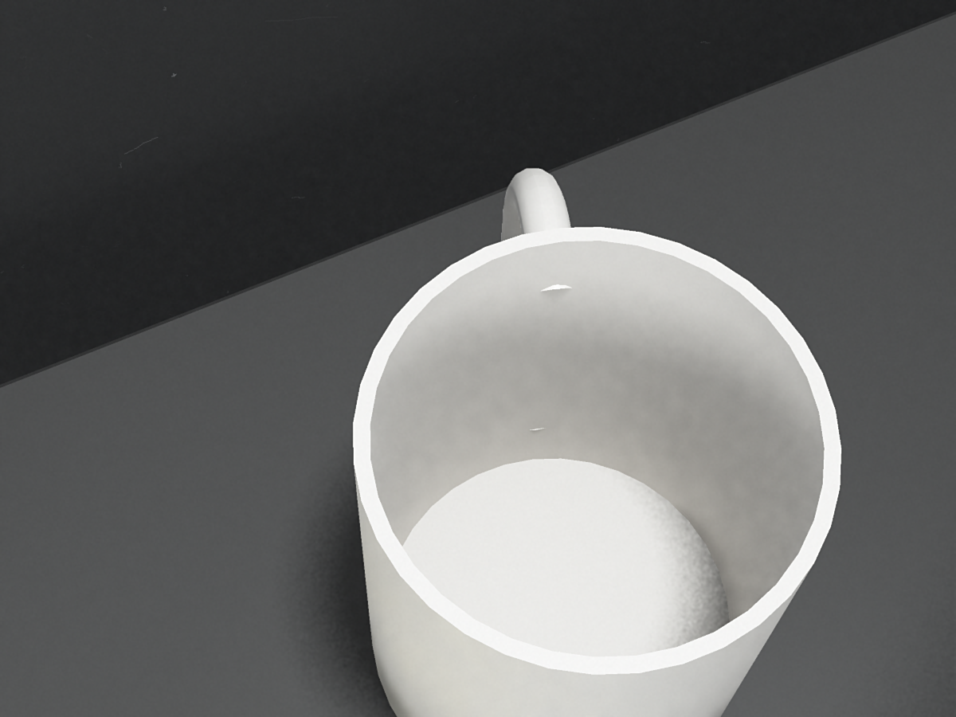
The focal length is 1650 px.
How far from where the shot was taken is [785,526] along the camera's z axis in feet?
1.07

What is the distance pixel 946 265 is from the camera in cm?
43.8

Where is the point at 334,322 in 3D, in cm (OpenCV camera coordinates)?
(-3.7, -0.9, 42.5)

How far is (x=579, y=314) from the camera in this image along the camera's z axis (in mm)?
339

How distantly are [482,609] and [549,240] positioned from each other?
4.37 inches

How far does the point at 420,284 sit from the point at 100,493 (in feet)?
0.32

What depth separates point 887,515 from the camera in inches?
15.94

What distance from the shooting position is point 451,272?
0.31 meters

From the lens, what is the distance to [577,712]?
297 millimetres

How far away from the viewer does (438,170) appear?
22.12 inches

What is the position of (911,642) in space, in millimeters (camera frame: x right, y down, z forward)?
(102, 67, 390)

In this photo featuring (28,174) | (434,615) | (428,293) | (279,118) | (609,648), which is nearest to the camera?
(434,615)

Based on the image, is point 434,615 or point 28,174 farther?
point 28,174

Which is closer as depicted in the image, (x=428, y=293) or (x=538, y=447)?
(x=428, y=293)

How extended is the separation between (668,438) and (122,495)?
13.3cm

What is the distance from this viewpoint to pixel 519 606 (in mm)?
388

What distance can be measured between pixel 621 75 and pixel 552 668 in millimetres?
326
